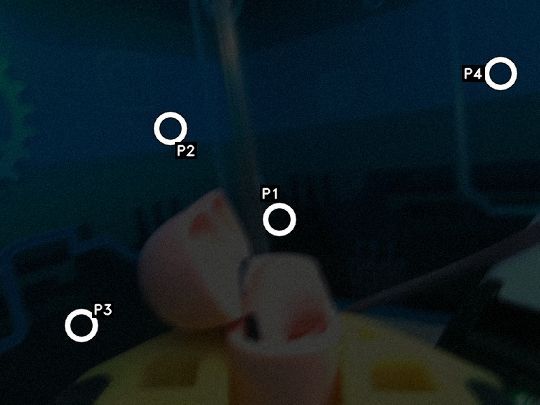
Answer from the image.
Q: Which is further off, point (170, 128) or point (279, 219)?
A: point (279, 219)
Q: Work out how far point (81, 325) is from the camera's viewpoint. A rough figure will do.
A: approximately 66 cm
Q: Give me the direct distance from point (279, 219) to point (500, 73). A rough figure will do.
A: approximately 56 cm
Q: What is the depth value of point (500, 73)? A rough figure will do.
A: approximately 62 cm
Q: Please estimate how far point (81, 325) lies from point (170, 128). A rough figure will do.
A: approximately 41 cm
